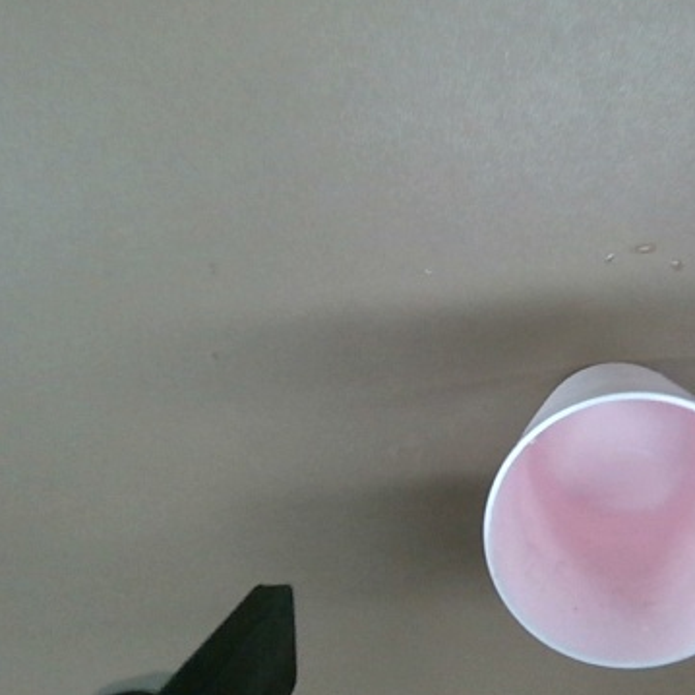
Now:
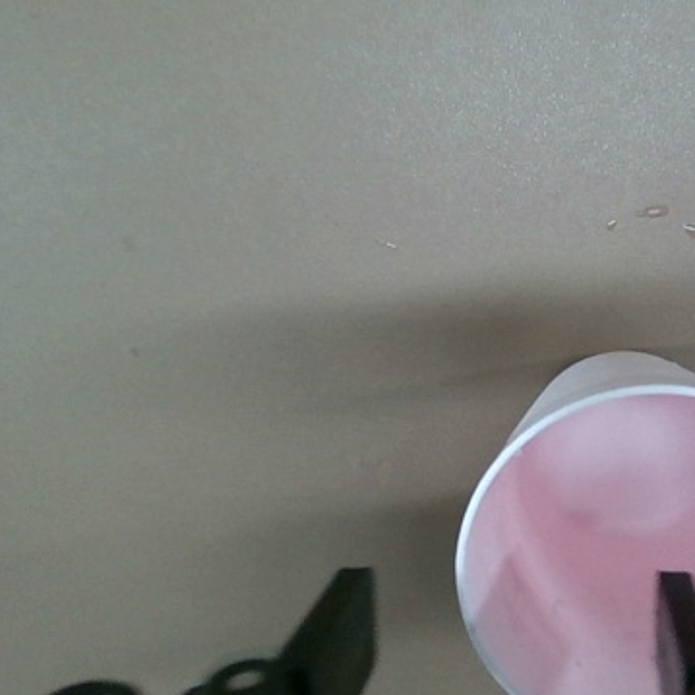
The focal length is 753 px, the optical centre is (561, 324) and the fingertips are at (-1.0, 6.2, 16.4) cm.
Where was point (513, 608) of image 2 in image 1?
[527, 567]
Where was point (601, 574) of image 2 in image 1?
[595, 541]
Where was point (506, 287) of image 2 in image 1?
[520, 307]
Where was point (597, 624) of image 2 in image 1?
[591, 580]
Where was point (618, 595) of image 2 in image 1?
[610, 558]
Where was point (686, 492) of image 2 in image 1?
[666, 480]
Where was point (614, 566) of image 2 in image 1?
[607, 535]
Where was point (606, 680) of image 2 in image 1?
[597, 621]
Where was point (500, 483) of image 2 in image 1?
[515, 469]
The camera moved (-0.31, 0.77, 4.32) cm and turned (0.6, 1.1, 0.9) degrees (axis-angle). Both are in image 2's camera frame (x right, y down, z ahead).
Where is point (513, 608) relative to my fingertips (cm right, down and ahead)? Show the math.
Match in image 1: (527, 567)
Lens distortion: small
Without the rotation = (527, 567) rotated by (-0.6, -1.1, -0.9) degrees = (516, 577)
Shift in y = 577 - 608 = -31 px
Pixels from centre = 577 - 324 = 253 px
Depth = (focal length · move down - pixels from centre · move ahead) / shift = (753 · 0.77 - 253 · 4.32) / (-31) = (579.81 - 1092.96) / (-31) = -513.15 / (-31) = 16.6 cm
Right of the camera = (x - centre x) · depth / focal length = (513 - 561) · 16.6 / 753 = -1.1 cm
Down from the camera = (y - centre y) · depth / focal length = (608 - 324) · 16.6 / 753 = 6.3 cm
From the fingertips = (right, down, depth) - fingertips = (-1.1, 6.3, 16.6) - (-1.0, 6.2, 16.4) = (-0.1, 0.1, 0.2) cm
Between the fingers? yes
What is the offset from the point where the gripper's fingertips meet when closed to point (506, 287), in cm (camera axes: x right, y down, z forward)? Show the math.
Match in image 1: (520, 307)
Lens distortion: small
Without the rotation = (520, 307) rotated by (-0.6, -1.1, -0.9) degrees = (505, 316)
Shift in y = 316 - 287 = 29 px
Pixels from centre = 316 - 324 = -8 px
Depth = (focal length · move down - pixels from centre · move ahead) / shift = (753 · 0.77 - (-8) · 4.32) / 29 = (579.81 - (-34.56)) / 29 = 614.37 / 29 = 21.2 cm
Right of the camera = (x - centre x) · depth / focal length = (506 - 561) · 21.2 / 753 = -1.5 cm
Down from the camera = (y - centre y) · depth / focal length = (287 - 324) · 21.2 / 753 = -1.0 cm
From the fingertips = (right, down, depth) - fingertips = (-1.5, -1.0, 21.2) - (-1.0, 6.2, 16.4) = (-0.5, -7.2, 4.8) cm
Between the fingers? no
